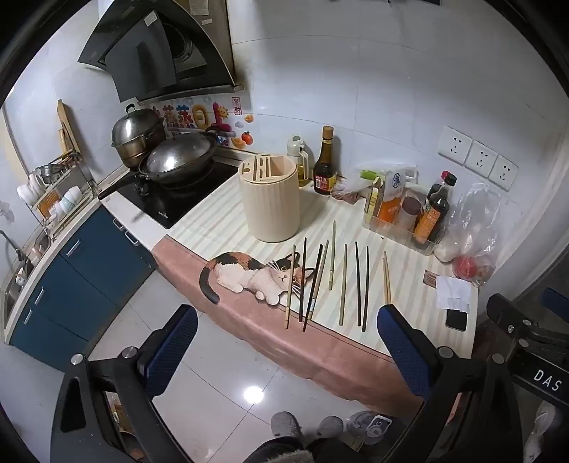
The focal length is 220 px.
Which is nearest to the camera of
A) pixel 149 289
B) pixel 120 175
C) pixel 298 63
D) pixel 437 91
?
pixel 437 91

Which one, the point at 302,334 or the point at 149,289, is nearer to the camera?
the point at 302,334

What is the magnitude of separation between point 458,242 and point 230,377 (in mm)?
1221

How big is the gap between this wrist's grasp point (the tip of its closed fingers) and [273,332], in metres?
0.365

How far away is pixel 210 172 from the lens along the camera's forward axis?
877 millimetres

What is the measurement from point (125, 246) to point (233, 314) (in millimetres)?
1182

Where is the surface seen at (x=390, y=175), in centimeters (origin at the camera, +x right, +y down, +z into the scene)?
(27.6, -17.5, 51.0)

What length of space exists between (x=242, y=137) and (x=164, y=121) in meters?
0.645

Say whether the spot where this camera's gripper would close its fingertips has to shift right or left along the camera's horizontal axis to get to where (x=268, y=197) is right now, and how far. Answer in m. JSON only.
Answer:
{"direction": "left", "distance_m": 0.040}

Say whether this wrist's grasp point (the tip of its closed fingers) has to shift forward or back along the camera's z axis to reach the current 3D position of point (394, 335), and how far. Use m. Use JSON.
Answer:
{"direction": "back", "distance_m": 0.042}

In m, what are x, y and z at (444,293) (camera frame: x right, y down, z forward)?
(0.429, 0.139, 0.463)

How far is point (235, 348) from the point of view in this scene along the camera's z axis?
3.732ft

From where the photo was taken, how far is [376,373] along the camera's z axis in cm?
37.6

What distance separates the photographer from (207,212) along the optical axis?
28.16 inches

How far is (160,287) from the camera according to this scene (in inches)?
55.60

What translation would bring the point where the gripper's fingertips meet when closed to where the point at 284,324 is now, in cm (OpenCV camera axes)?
(-0.3, 14.9, 33.3)

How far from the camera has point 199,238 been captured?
0.642 m

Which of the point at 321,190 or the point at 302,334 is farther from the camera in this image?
the point at 321,190

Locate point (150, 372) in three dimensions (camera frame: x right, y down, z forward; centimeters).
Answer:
(-5.2, 5.0, 6.0)

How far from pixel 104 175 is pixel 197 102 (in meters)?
0.740

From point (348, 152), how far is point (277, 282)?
0.468 metres

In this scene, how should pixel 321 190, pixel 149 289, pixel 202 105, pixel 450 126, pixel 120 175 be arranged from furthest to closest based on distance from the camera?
pixel 149 289, pixel 120 175, pixel 202 105, pixel 321 190, pixel 450 126

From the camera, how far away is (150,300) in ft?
4.406

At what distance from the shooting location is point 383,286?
1.670 feet

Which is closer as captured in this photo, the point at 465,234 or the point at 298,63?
the point at 465,234

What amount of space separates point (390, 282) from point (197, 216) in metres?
0.637

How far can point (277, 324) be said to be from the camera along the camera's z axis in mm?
466
